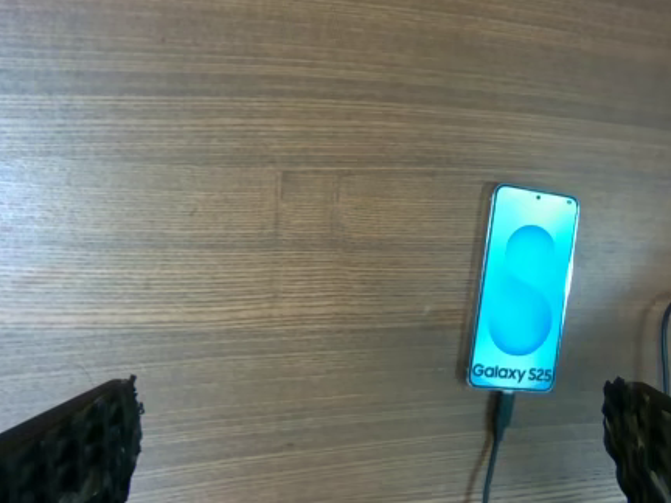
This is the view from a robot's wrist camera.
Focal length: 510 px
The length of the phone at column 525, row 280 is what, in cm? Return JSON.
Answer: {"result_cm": 14.5}
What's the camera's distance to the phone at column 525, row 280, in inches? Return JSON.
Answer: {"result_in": 14.4}
